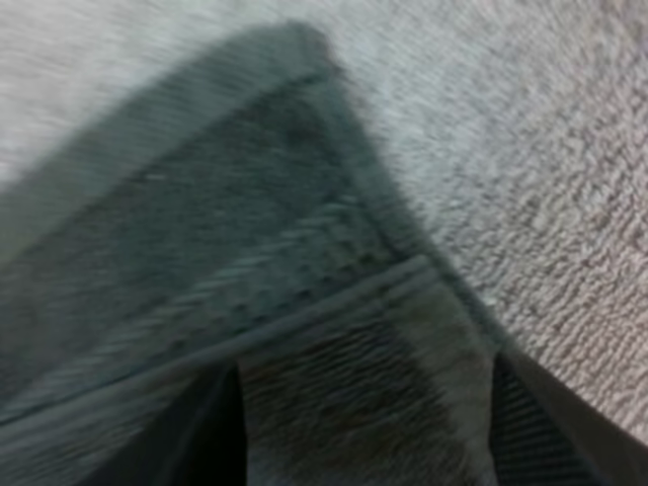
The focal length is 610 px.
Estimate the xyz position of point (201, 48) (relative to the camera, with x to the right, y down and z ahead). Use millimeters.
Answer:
(-31, -49, 149)

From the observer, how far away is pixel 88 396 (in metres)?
0.161

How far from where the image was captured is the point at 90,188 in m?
0.156

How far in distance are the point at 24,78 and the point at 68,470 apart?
102 millimetres

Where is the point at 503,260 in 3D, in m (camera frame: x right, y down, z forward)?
(0.040, 0.002, 0.144)

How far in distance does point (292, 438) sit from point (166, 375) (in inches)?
1.40

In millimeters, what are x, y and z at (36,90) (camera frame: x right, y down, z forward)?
(-74, -41, 157)

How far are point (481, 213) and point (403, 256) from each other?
0.068ft

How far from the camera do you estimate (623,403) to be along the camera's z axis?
0.472 feet

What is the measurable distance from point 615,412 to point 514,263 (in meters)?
0.042

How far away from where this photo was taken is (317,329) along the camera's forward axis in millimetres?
149

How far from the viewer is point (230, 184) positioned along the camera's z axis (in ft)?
0.490

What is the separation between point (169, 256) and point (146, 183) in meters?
0.019

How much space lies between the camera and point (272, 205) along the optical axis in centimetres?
14.8

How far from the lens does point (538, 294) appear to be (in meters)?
0.143

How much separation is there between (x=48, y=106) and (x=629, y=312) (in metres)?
0.148

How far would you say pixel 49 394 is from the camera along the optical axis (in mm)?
162

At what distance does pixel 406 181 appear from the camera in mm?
145
